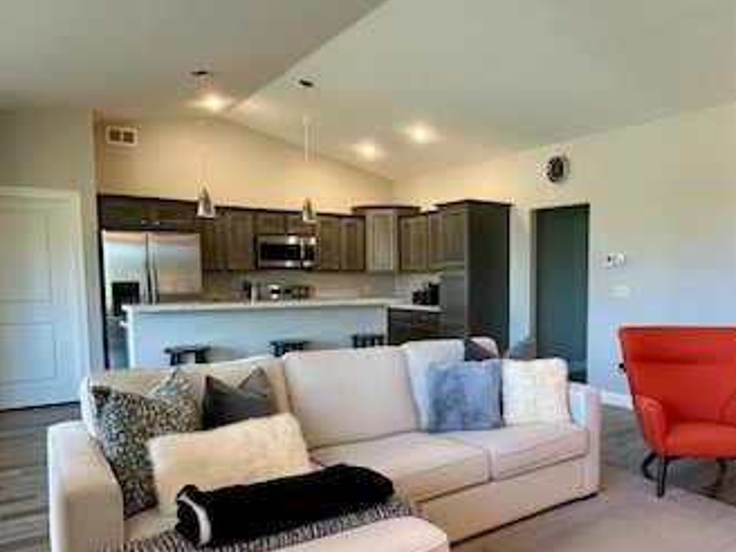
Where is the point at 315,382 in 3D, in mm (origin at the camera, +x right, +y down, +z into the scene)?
(-218, 521, 2980)

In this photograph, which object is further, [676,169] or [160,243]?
[160,243]

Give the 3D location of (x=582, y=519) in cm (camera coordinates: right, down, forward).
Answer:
(109, 124, 282)

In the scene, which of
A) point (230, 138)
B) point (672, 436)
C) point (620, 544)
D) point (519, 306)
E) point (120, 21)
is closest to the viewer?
point (620, 544)

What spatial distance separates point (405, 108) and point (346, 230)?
2.47 m

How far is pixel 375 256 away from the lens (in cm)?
837

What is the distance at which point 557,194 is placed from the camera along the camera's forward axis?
20.0 ft

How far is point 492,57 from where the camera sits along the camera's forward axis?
4.80 m

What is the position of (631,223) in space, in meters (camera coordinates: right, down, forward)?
(2.44, -0.49, 5.21)

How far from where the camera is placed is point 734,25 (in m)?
3.47

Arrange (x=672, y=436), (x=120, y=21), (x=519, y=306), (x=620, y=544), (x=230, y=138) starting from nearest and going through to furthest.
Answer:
1. (x=620, y=544)
2. (x=672, y=436)
3. (x=120, y=21)
4. (x=519, y=306)
5. (x=230, y=138)

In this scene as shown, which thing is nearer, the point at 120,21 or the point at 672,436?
the point at 672,436

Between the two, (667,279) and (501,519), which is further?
(667,279)

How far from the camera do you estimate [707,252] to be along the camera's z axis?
4526 mm

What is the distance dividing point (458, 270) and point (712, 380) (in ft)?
11.7

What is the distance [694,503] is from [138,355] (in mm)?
4284

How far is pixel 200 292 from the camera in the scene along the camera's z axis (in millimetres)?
7404

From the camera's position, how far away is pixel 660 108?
4.78m

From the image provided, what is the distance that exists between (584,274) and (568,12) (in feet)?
11.4

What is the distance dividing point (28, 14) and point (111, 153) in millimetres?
3633

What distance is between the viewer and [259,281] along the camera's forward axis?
821cm

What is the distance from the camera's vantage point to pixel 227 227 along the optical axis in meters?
7.88

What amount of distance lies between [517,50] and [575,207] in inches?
89.8
